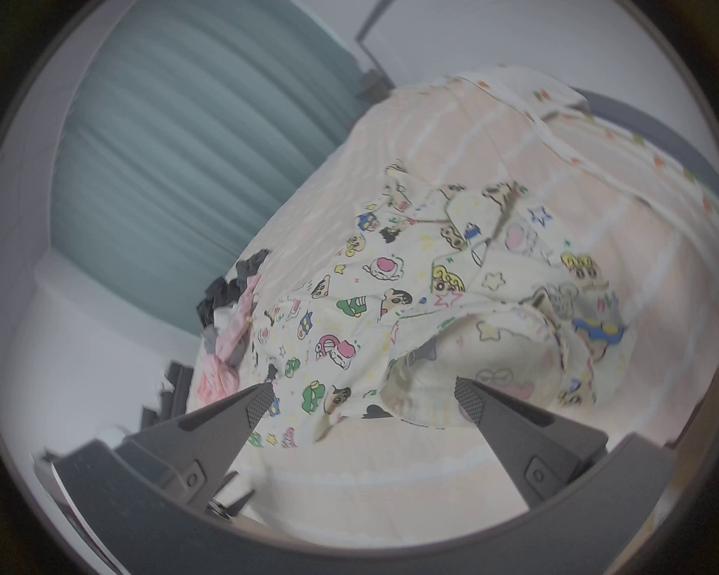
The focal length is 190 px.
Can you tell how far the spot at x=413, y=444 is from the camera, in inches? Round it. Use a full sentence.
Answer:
From the lens, the spot at x=413, y=444 is about 6 inches away.
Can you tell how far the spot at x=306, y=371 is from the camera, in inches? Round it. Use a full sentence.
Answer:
From the lens, the spot at x=306, y=371 is about 10 inches away.
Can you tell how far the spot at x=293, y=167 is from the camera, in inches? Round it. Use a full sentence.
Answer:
From the lens, the spot at x=293, y=167 is about 49 inches away.
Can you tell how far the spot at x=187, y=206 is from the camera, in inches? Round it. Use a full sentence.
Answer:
From the lens, the spot at x=187, y=206 is about 46 inches away.
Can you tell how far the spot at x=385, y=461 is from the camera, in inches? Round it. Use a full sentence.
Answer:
From the lens, the spot at x=385, y=461 is about 6 inches away.
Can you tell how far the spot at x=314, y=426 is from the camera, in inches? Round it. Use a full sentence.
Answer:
From the lens, the spot at x=314, y=426 is about 8 inches away.
